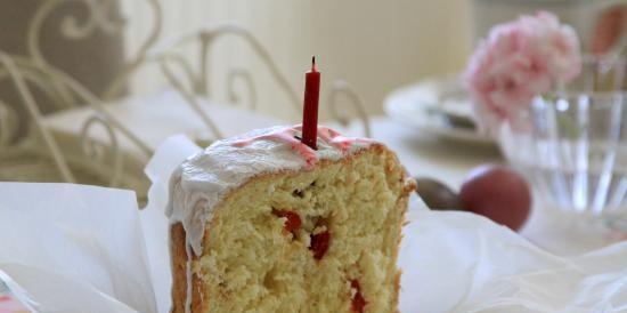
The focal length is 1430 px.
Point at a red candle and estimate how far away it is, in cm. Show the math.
Pixel: (311, 106)
Edge pixels: (309, 146), (314, 57)
Apparent size = √((314 - 309)² + (146 - 57)²) = 89 px
Physical size ≈ 4.2 cm
Depth = focal length × physical size / apparent size = 1430 × 4.2 / 89 = 67.5 cm
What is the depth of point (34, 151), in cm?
101.7
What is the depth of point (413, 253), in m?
0.759
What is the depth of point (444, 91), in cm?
124.6
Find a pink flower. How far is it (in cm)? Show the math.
Pixel: (520, 66)
Edge pixels: (473, 106), (569, 26)
Apparent size = √((569 - 473)² + (106 - 26)²) = 125 px
Physical size ≈ 8.1 cm
Depth = focal length × physical size / apparent size = 1430 × 8.1 / 125 = 92.7 cm
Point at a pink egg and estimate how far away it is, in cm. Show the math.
Pixel: (497, 195)
Edge pixels: (465, 179), (529, 211)
Apparent size = √((529 - 465)² + (211 - 179)²) = 72 px
Physical size ≈ 4.4 cm
Depth = focal length × physical size / apparent size = 1430 × 4.4 / 72 = 87.4 cm
